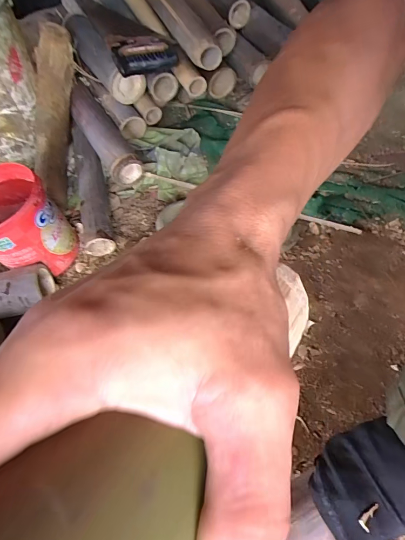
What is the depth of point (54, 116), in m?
0.65
